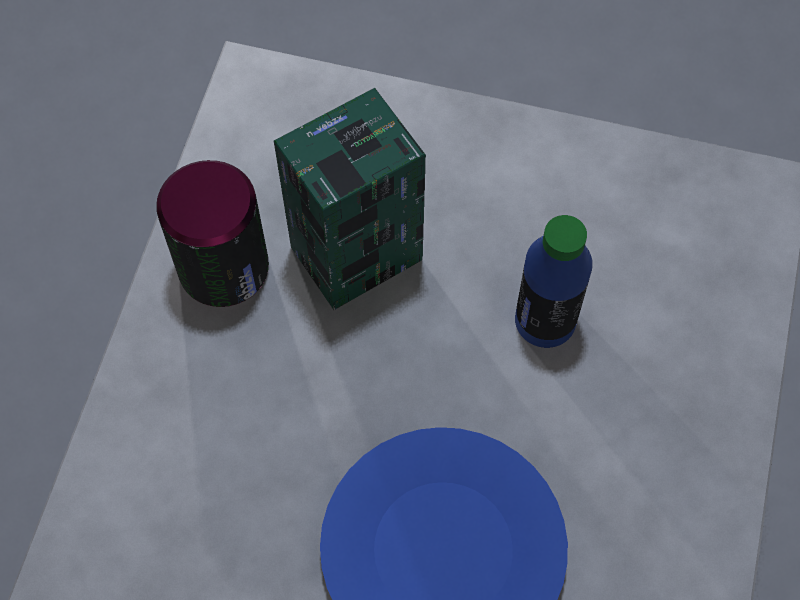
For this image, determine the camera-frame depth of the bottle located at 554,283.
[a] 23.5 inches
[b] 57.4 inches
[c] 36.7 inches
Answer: [c] 36.7 inches
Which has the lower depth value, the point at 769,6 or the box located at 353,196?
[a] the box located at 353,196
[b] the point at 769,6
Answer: [a] the box located at 353,196
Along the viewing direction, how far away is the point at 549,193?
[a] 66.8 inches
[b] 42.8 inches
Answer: [b] 42.8 inches
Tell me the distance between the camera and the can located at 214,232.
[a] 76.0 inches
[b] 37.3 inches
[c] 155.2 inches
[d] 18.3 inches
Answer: [b] 37.3 inches
